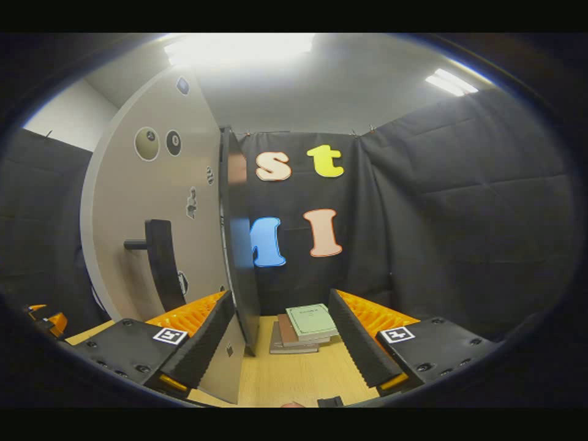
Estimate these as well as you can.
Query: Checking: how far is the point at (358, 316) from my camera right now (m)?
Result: Roughly 0.104 m from the viewpoint.
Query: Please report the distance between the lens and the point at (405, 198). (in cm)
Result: Around 78.3 cm.
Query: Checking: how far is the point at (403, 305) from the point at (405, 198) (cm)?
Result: 54.3 cm or so.
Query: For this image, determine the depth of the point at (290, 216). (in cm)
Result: 95.6 cm.
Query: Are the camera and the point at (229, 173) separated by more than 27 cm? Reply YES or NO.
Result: YES
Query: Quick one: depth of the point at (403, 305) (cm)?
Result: Maybe 74.5 cm.
